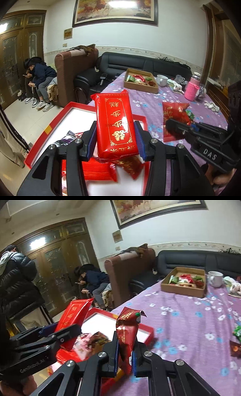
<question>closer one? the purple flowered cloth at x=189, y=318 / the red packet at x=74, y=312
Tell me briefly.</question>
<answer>the red packet</answer>
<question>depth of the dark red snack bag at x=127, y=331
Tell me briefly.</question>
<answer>Roughly 91 millimeters from the viewpoint.</answer>
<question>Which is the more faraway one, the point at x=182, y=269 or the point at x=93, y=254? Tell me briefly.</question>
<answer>That would be the point at x=93, y=254.</answer>
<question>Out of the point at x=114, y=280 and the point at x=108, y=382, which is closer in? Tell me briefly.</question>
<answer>The point at x=108, y=382.</answer>
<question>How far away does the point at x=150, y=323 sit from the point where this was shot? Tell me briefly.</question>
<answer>The point at x=150, y=323 sits about 290 millimeters away.</answer>
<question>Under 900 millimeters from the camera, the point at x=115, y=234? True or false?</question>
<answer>false</answer>
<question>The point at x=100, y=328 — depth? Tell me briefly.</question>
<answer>323 millimeters or so.</answer>
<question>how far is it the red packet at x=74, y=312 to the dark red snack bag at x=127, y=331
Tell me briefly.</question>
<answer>About 113 millimeters apart.</answer>
